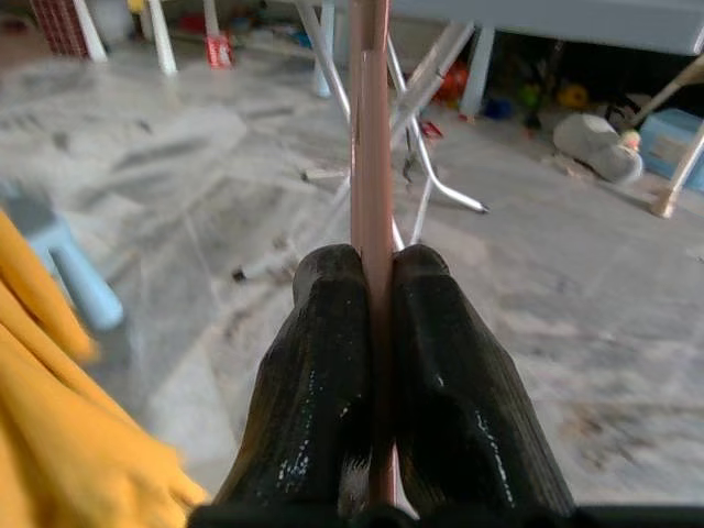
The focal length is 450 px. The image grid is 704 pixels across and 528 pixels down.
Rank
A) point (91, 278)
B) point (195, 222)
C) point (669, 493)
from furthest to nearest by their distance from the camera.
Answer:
1. point (195, 222)
2. point (91, 278)
3. point (669, 493)

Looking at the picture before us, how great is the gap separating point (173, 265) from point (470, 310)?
119.8 cm

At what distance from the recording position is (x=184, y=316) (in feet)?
3.44

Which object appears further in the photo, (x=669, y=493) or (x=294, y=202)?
(x=294, y=202)

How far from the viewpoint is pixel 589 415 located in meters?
0.91

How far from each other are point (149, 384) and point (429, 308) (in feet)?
3.22

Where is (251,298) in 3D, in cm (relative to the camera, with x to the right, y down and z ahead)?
(-24.3, 9.1, 109.3)

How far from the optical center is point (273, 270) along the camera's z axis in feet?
3.80

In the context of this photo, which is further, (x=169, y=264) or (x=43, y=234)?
(x=169, y=264)

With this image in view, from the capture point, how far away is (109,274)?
113.5 centimetres

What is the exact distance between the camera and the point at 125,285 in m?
1.11

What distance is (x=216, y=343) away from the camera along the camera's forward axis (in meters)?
1.00

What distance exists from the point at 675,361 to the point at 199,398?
1053 mm

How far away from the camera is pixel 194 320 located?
3.416ft

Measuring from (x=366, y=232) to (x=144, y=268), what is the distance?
1194 millimetres

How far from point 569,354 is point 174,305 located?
0.92 m

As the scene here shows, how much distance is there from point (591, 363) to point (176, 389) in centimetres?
89.6

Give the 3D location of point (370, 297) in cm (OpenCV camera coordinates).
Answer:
(0.3, 0.6, 7.9)

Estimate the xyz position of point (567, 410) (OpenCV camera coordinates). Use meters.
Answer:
(0.439, 0.304, 0.909)

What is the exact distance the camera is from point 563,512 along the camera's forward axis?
0.06 m

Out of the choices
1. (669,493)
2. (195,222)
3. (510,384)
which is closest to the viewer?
(510,384)

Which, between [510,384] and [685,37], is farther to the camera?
[685,37]

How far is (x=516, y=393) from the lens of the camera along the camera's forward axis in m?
0.07
